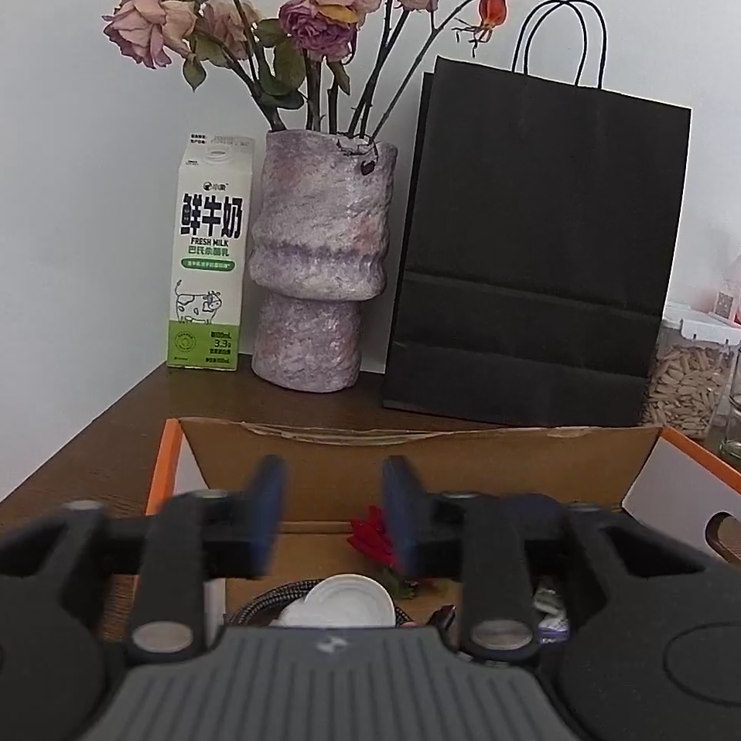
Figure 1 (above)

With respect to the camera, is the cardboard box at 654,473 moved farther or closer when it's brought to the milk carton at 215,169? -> farther
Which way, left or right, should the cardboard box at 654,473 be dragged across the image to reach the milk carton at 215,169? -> left
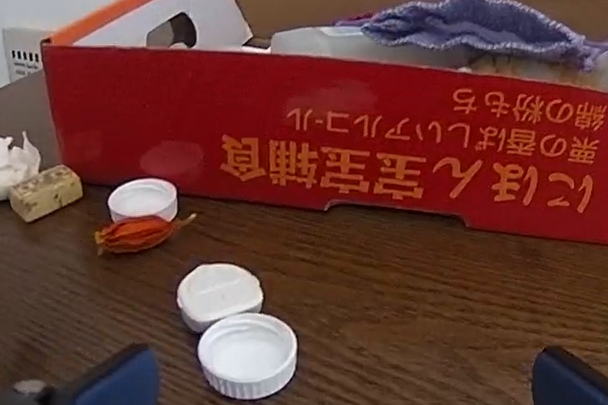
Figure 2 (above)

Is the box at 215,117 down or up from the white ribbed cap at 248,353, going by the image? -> up
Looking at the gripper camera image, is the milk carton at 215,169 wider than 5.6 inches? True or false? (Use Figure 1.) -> false
